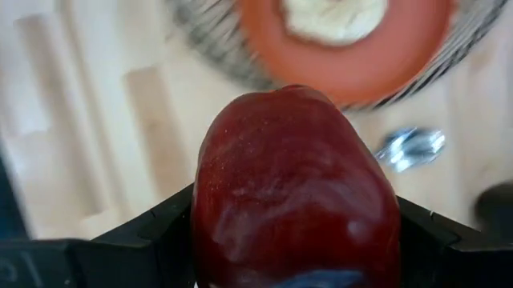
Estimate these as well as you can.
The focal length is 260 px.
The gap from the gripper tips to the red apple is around 46 millimetres.
